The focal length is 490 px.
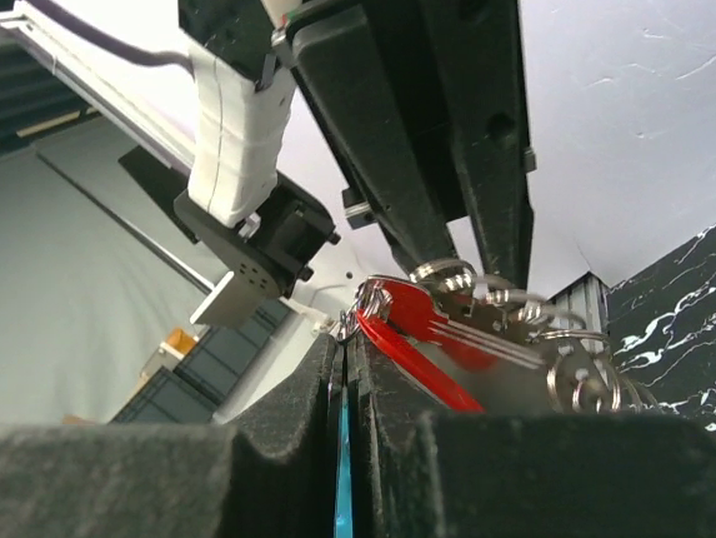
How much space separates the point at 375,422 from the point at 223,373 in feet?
8.247

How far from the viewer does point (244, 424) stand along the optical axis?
0.255 ft

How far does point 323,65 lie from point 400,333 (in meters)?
0.075

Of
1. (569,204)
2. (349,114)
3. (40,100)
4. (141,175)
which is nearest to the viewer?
(349,114)

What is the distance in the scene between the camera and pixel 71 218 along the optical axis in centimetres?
287.7

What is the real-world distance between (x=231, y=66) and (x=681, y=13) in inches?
19.94

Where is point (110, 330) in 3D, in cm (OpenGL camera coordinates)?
(-131.3, -32.8, -258.7)

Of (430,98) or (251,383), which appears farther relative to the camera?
(251,383)

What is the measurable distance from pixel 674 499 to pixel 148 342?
9.504ft

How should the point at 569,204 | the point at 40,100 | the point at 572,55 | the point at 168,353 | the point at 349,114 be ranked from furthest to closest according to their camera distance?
the point at 40,100, the point at 168,353, the point at 569,204, the point at 572,55, the point at 349,114

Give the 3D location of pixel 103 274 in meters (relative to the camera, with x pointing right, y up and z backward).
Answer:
(-1.441, -0.032, -2.762)

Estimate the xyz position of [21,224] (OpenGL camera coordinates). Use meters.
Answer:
(-1.853, 0.244, -2.688)

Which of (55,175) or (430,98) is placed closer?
(430,98)

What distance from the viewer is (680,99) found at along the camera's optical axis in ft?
1.843

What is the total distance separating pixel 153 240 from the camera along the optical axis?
10.081ft

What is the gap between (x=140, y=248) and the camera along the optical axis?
9.849 ft

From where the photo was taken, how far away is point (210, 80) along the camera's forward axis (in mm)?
294

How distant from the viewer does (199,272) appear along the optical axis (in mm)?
3091

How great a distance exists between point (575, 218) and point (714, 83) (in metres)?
0.215

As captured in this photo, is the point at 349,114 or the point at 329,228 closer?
the point at 349,114

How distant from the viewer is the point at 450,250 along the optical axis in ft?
0.493

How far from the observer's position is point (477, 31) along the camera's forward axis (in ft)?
0.414
